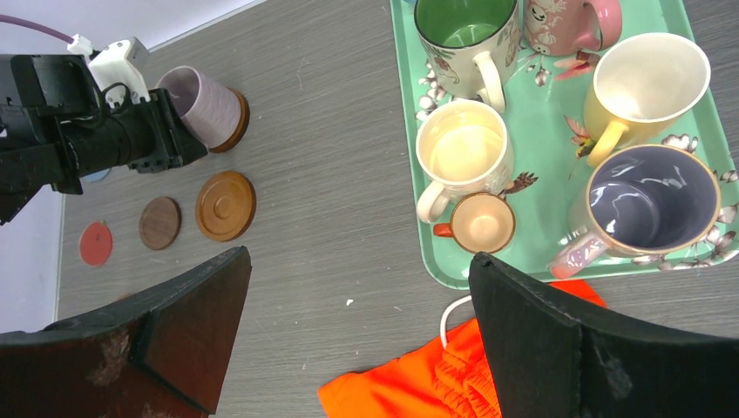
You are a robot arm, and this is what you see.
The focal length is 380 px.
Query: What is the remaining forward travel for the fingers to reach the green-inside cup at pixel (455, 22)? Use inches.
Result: approximately 15.1 inches
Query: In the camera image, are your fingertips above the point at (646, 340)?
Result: yes
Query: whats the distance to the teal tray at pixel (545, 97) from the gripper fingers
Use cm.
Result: approximately 39.0 centimeters
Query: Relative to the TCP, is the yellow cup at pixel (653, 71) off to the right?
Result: yes
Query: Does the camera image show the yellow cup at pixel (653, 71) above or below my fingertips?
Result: above
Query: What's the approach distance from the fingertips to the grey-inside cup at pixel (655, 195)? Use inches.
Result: approximately 6.2 inches
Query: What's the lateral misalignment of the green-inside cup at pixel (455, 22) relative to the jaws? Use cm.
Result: right 11.3 centimeters
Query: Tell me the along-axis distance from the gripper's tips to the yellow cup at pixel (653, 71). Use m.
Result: approximately 0.234 meters
